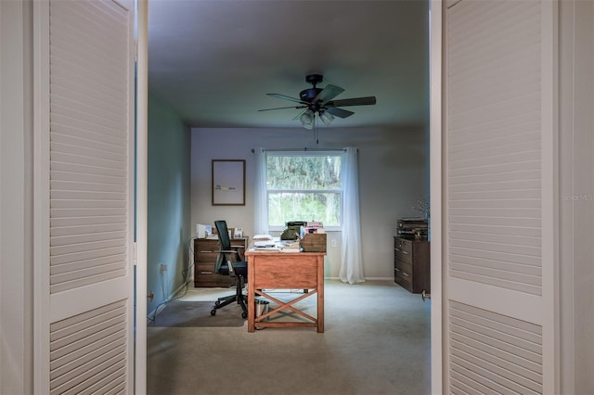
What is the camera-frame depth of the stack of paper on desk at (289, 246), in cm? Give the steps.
Opposite edges: (281, 248), (300, 246)
Actual size across the view ≈ 19.3 cm
Apparent size = sqrt((300 - 281)^2 + (248 - 246)^2) = 19 px
Focal length ≈ 370 px
Depth = focal length * actual size / apparent size = 370 * 19.3 / 19 = 375.8 cm
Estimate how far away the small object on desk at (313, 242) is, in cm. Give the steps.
Opposite edges: (300, 242), (326, 242)
Actual size across the view ≈ 25.5 cm
Apparent size = 326 - 300 = 26 px
Depth = focal length * actual size / apparent size = 370 * 25.5 / 26 = 362.9 cm
